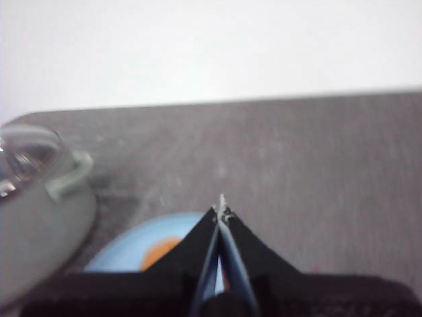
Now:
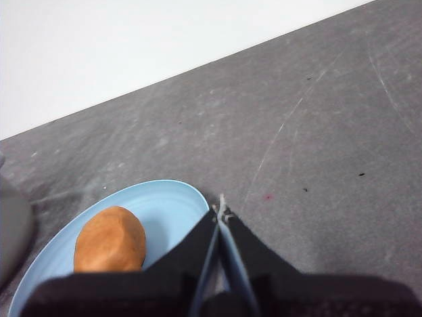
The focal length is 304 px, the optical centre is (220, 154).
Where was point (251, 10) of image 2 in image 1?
[334, 61]
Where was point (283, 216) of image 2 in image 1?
hidden
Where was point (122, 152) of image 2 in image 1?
[182, 168]
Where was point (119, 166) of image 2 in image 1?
[177, 182]
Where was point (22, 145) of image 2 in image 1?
[89, 124]
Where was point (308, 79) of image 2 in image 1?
[377, 154]
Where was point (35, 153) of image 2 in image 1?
[100, 138]
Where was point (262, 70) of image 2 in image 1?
[331, 126]
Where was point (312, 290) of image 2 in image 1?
on the gripper
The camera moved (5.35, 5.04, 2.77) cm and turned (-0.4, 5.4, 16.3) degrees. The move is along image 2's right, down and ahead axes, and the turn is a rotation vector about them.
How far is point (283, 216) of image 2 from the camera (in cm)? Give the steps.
In image 1: hidden, so can't triangulate
Depth ≈ 27.6 cm
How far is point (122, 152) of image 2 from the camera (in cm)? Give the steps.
In image 1: (182, 168)
Lens distortion: small
Corrected for the turn = (182, 168) rotated by (0.4, -5.4, -16.3) degrees = (158, 180)
Shift in x = 158 - 122 = 36 px
Pixels from centre = 158 - 220 = -62 px
Depth = (focal length × move right - pixels from centre × move ahead) / shift = (304 × 5.35 - (-62) × 2.77) / 36 = (1626.4 - (-171.74)) / 36 = 1798.14 / 36 = 49.9 cm
